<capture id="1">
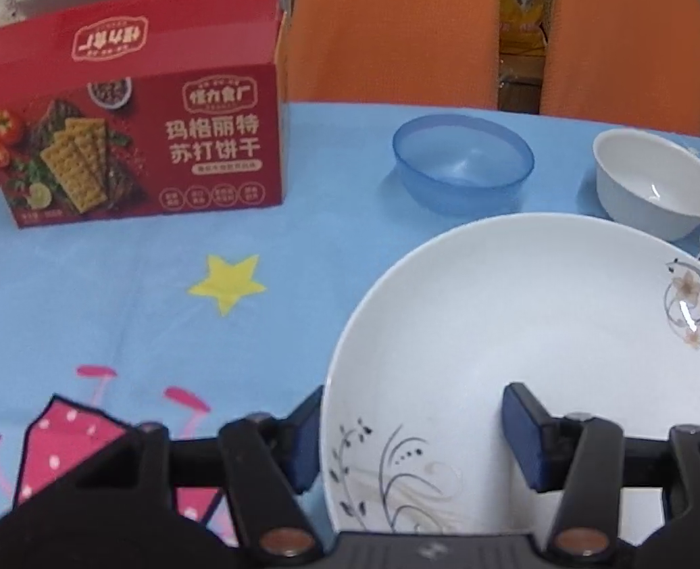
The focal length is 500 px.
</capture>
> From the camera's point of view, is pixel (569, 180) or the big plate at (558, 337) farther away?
Pixel (569, 180).
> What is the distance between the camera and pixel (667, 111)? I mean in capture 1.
0.822 metres.
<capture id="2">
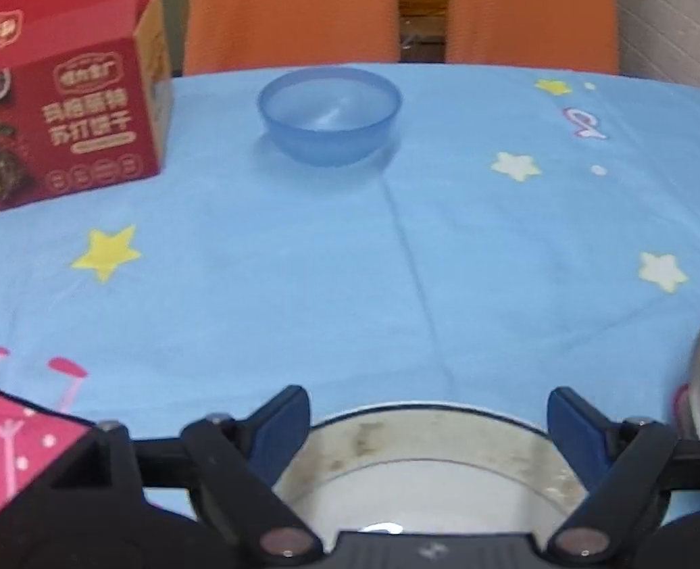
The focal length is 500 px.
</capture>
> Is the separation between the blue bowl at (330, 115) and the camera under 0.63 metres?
Yes.
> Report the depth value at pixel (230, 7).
0.759 metres.
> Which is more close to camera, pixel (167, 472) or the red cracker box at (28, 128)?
Pixel (167, 472).
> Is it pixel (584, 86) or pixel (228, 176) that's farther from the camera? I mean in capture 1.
Pixel (584, 86).
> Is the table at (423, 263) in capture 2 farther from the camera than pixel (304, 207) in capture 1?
No.
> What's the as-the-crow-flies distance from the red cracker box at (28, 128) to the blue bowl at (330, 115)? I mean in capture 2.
0.238 metres.
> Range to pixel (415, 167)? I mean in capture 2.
0.354 metres.
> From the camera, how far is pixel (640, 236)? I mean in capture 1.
0.169 metres.
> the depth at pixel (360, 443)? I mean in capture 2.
0.186 metres.
